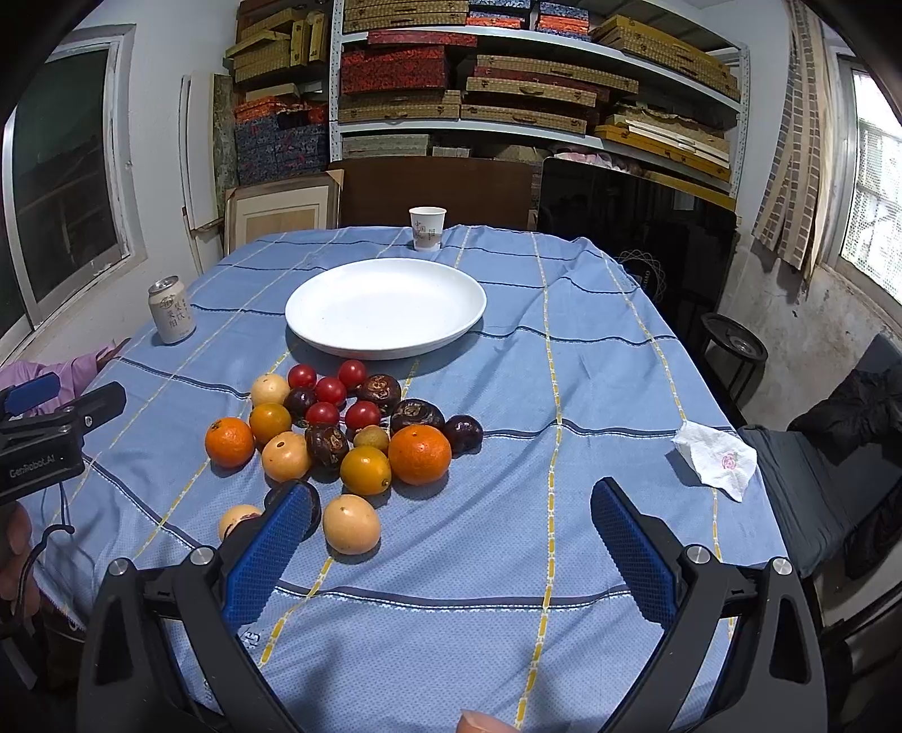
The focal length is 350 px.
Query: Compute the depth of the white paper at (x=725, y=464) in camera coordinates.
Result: 24.6 centimetres
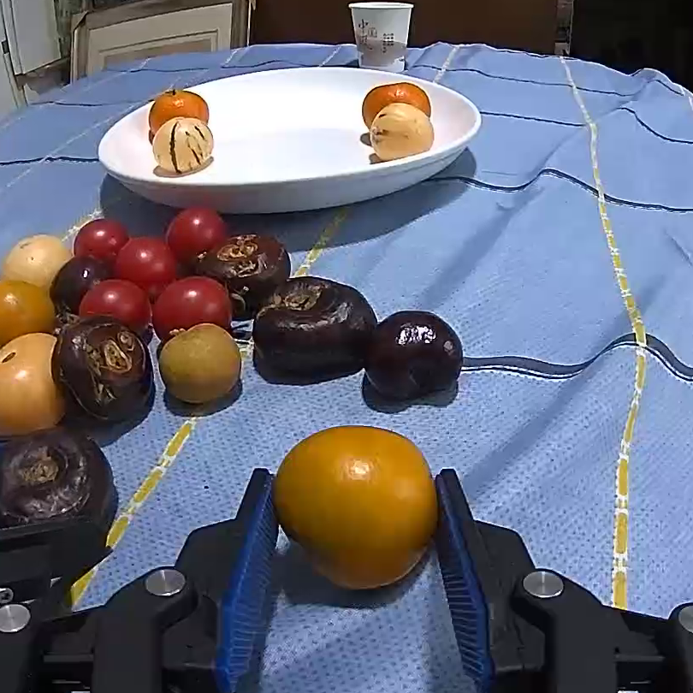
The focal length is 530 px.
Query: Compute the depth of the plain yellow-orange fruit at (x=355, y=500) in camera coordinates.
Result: 10.4 centimetres
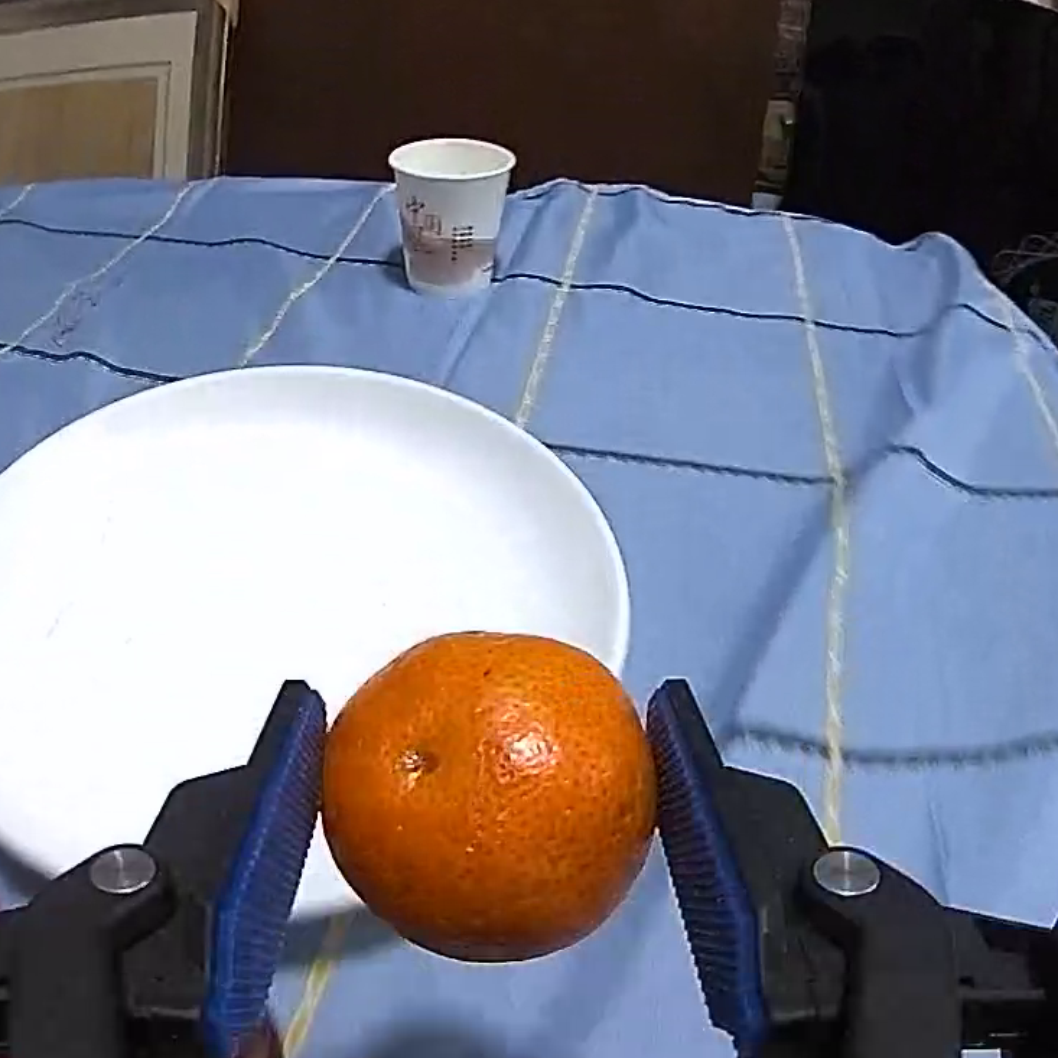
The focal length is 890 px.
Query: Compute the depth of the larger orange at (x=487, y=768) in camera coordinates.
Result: 9.7 centimetres
